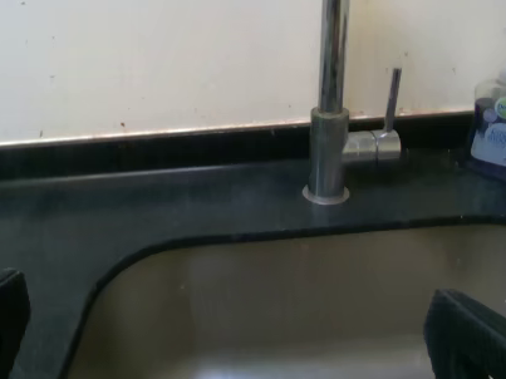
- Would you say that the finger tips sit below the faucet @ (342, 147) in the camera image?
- Yes.
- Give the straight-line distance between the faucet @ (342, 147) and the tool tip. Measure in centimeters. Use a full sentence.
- The faucet @ (342, 147) is located 34.2 centimeters from the end effector's fingertips.
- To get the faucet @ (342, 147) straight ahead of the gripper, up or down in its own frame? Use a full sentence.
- To aim directly at the faucet @ (342, 147), the end effector must shift, in its own frame, down.
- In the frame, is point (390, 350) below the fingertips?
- Yes.
